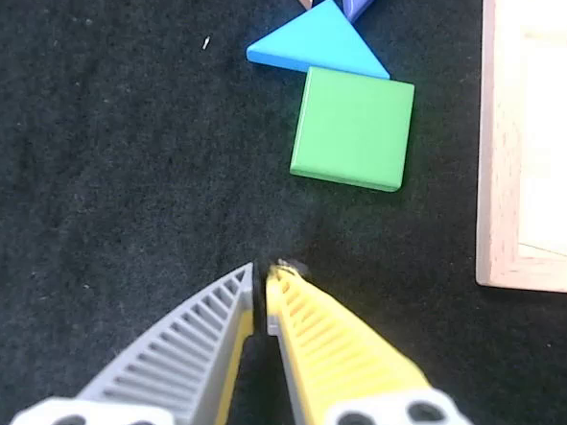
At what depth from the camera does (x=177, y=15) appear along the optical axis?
0.475 feet

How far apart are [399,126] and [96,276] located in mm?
105

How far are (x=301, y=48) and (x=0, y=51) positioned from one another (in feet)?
0.326

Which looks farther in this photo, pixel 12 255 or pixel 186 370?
pixel 12 255

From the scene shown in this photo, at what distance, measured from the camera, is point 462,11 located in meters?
0.147

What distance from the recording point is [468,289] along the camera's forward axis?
140mm

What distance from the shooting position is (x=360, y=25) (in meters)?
0.146

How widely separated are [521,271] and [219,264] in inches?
3.62

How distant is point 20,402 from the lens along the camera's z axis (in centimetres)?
13.3

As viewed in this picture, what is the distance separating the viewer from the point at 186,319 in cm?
10.4

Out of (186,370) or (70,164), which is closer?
(186,370)

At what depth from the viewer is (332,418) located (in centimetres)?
7.0

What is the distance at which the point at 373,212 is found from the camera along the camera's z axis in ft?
0.463

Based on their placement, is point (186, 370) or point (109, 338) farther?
point (109, 338)

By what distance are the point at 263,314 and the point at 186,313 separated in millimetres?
36

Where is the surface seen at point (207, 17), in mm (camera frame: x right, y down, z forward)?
(-25, -65, 145)

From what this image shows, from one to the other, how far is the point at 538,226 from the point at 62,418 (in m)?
0.140

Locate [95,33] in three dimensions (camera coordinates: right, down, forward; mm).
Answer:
(-62, -60, 144)

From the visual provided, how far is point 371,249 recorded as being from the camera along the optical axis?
140 millimetres

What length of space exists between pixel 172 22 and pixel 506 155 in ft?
0.380

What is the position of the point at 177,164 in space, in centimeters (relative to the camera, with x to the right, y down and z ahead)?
(-3.4, -1.6, 14.0)
